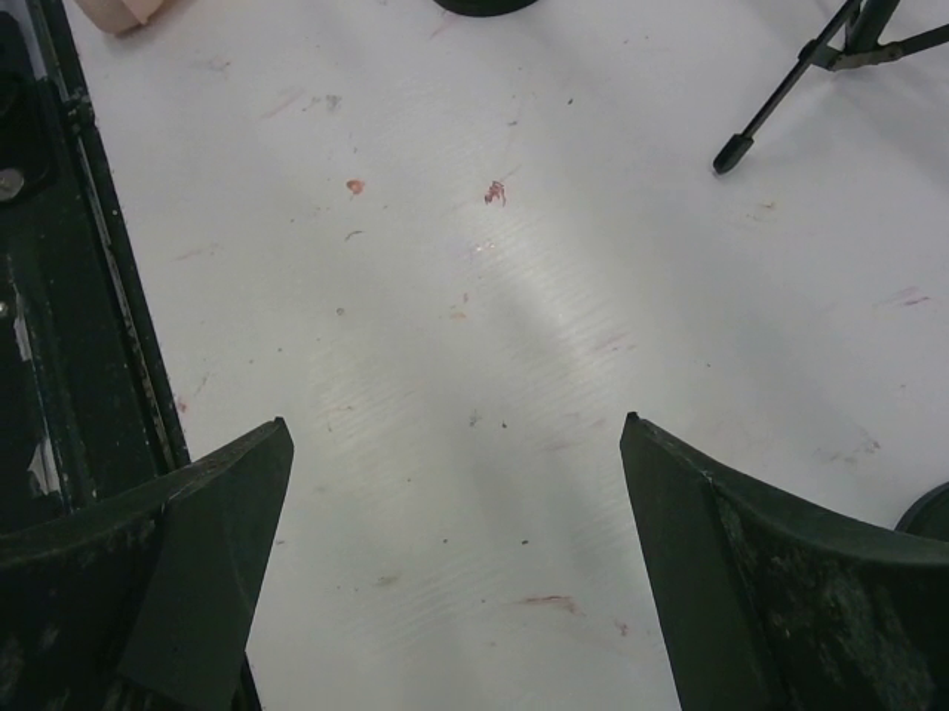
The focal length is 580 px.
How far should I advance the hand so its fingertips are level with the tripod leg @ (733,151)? Around 20.5 cm forward.
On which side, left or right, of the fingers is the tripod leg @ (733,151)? Should be right.
